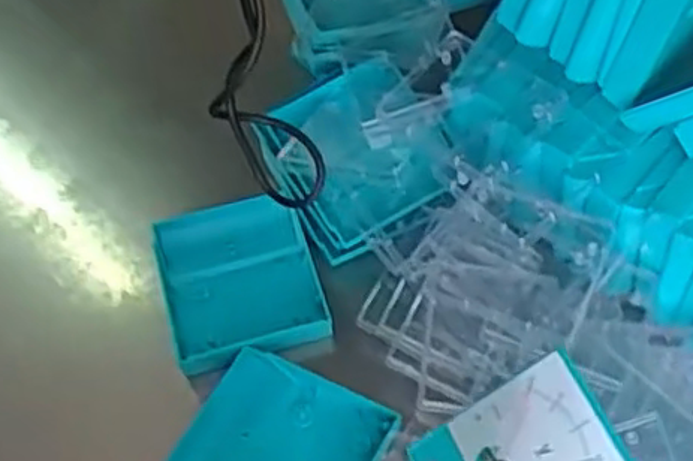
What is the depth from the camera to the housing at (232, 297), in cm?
62.5
